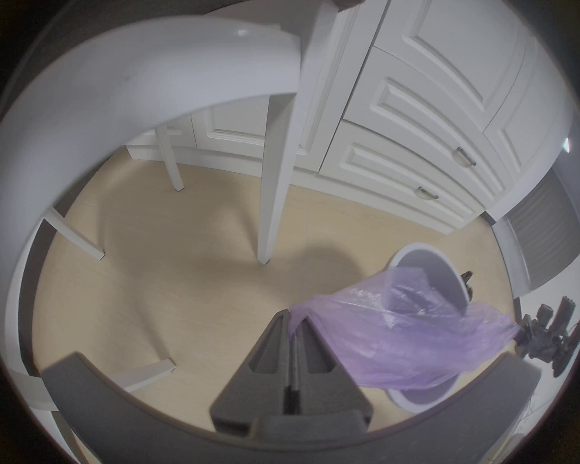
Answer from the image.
- Estimate how far the surface at [276, 260] lies from the surface at [407, 130] in the physical scene.
- 47.6 centimeters
- Note to self: check how much farther the surface at [366, 220] is from the camera than the surface at [338, 273].
- 12.3 centimeters
- Find which of the surface at [407, 130] and the surface at [300, 191] lies farther from the camera.
- The surface at [300, 191]
- I'm wondering how far the surface at [366, 220] is from the surface at [257, 136].
- 44.8 centimeters
- Let me know the depth of the surface at [280, 282].
- 36.3 centimeters
- From this vantage point, how far off is the surface at [276, 260]?
- 38.8 centimeters
- Estimate the camera's range to the surface at [257, 136].
- 39.1 centimeters
